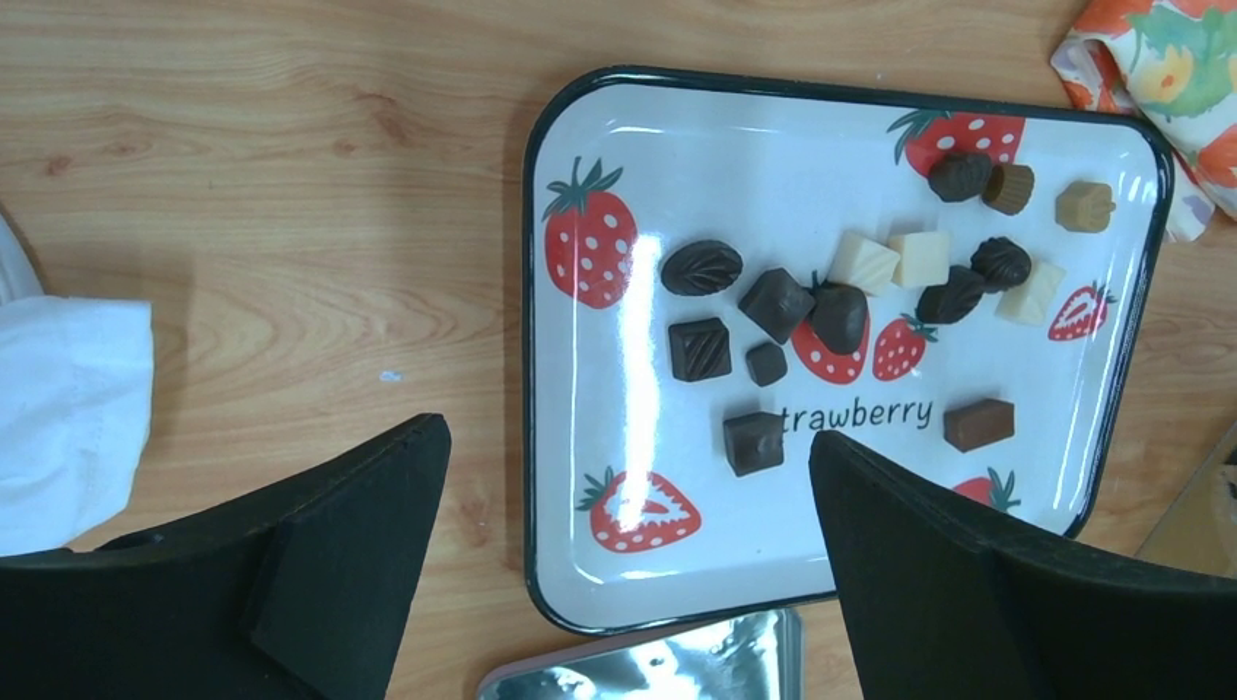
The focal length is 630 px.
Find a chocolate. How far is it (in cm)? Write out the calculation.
Position in the image: (702, 269)
Edges: (662, 268), (741, 268)
Apparent span = 741 - 662 = 79 px
True span ≈ 3.6 cm
Distance from the camera = focal length · true span / apparent span = 630 · 3.6 / 79 = 28.7 cm
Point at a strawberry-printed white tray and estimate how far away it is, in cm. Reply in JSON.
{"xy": [680, 159], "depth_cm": 27.7}
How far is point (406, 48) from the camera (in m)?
0.242
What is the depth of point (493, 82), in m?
0.253
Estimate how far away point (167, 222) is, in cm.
23.5
